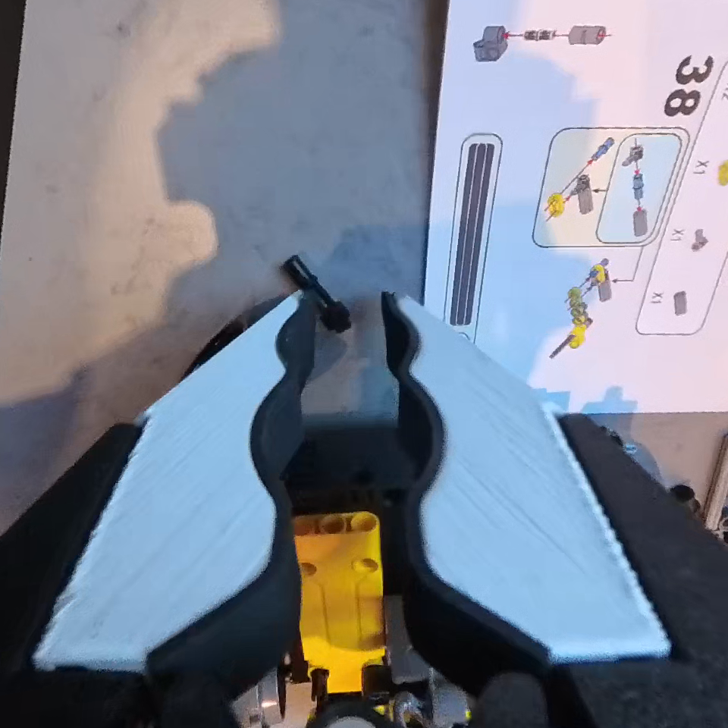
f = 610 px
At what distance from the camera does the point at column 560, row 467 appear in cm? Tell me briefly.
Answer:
About 8.7 cm.
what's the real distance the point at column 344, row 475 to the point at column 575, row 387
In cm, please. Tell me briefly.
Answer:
About 7.3 cm apart.
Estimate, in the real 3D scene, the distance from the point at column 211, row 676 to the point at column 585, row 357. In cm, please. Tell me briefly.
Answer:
approx 13.8 cm
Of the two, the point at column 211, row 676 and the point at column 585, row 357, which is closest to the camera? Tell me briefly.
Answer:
Closer: the point at column 211, row 676
